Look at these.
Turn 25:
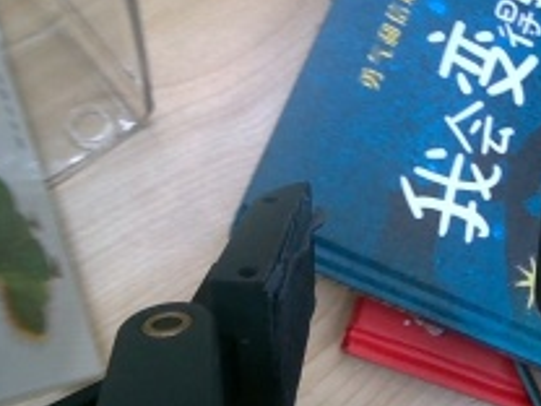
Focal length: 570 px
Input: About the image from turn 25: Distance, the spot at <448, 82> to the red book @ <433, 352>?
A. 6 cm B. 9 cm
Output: B. 9 cm
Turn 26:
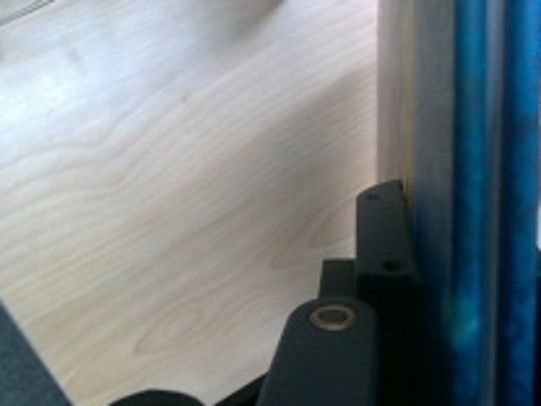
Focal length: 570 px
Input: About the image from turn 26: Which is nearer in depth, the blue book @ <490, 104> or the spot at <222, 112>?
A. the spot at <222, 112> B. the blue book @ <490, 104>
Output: B. the blue book @ <490, 104>
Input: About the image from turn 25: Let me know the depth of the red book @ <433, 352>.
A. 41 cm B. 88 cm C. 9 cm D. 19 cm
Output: D. 19 cm
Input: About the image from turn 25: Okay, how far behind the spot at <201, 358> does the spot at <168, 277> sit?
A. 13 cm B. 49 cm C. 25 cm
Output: A. 13 cm
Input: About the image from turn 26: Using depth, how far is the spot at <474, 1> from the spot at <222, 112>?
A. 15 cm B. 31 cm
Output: B. 31 cm
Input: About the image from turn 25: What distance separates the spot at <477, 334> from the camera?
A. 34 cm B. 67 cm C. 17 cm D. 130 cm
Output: C. 17 cm
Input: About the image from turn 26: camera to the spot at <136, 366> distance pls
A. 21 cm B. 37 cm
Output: B. 37 cm
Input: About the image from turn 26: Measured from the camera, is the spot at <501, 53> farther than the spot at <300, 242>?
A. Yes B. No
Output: B. No
